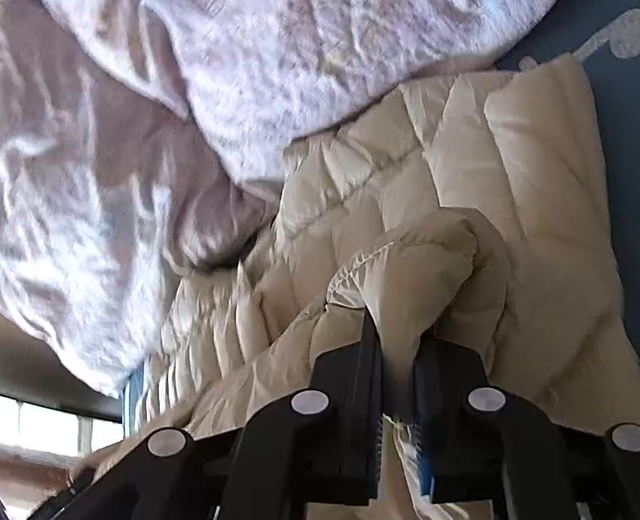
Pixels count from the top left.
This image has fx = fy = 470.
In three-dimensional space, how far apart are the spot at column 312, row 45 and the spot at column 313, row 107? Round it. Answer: 2 inches
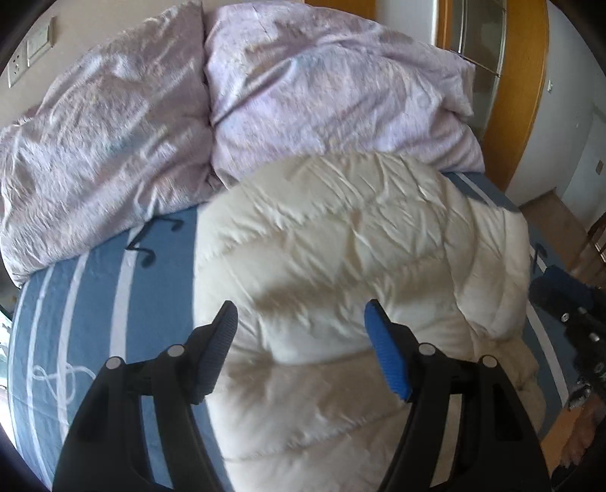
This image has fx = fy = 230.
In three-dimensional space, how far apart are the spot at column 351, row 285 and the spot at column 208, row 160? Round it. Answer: 12 inches
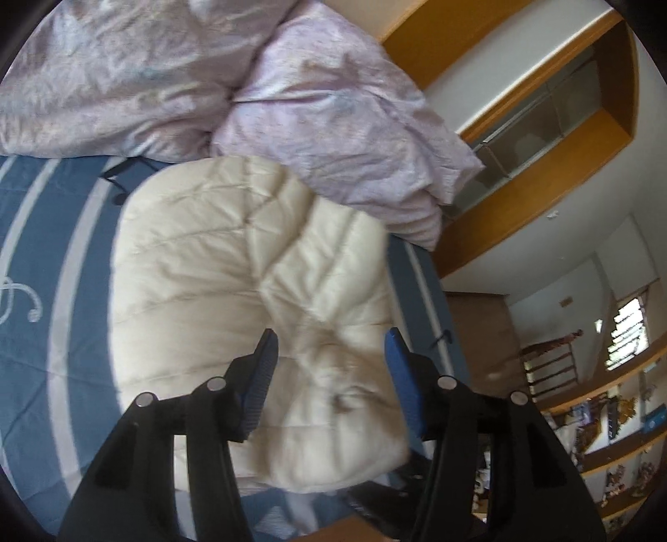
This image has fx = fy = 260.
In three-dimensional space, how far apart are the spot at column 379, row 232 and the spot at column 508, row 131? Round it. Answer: 49 inches
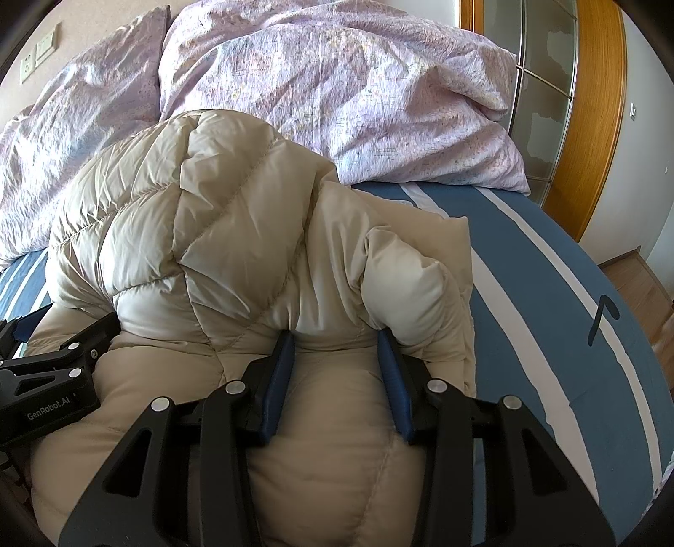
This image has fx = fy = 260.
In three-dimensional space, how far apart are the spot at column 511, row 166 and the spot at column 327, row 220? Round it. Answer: 15 inches
